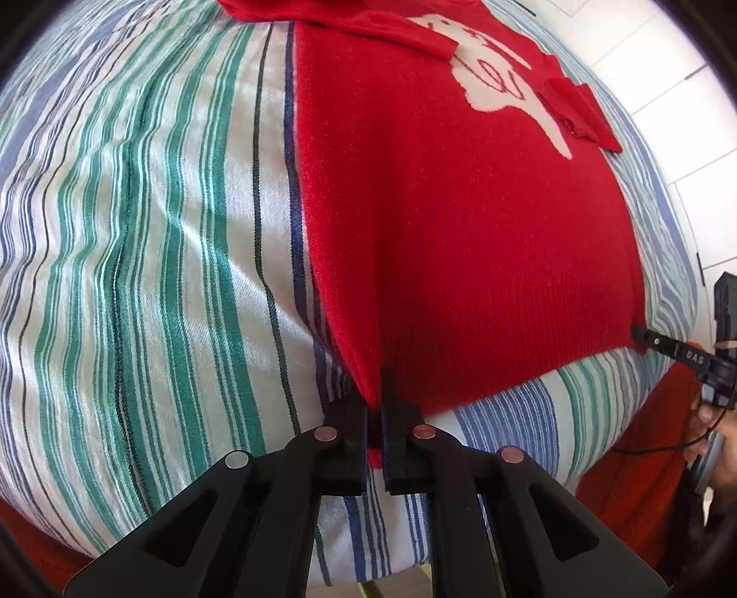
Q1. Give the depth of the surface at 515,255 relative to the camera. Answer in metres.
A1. Around 0.121 metres.

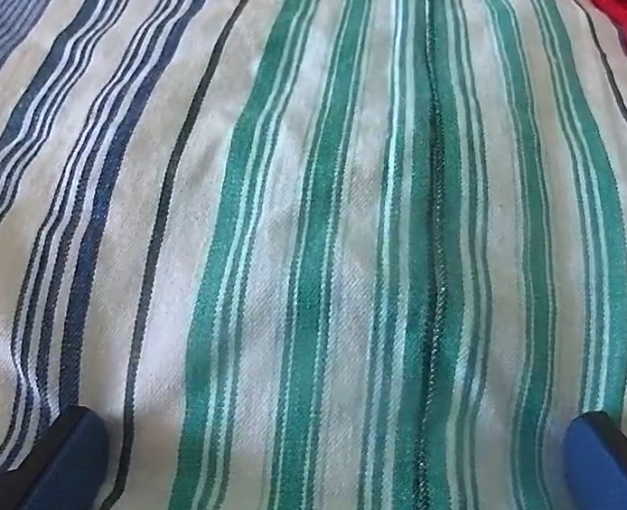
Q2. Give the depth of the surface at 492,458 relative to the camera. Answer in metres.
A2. Around 0.087 metres.

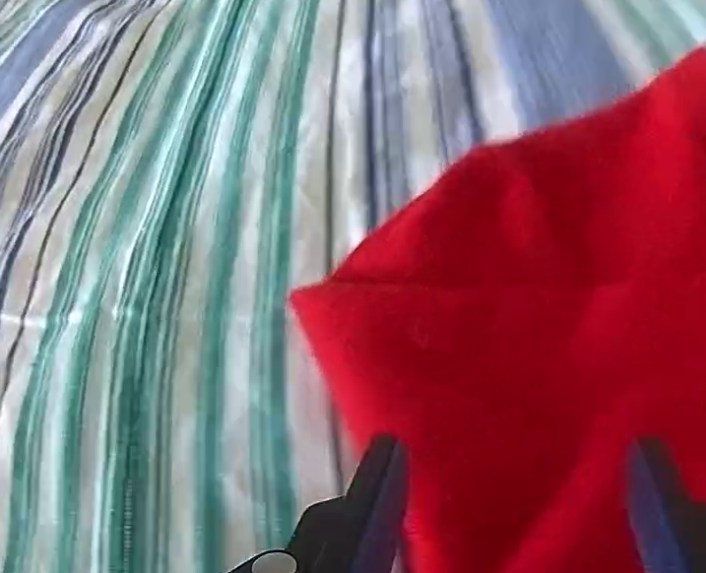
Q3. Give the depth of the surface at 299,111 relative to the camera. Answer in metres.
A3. Around 0.240 metres.

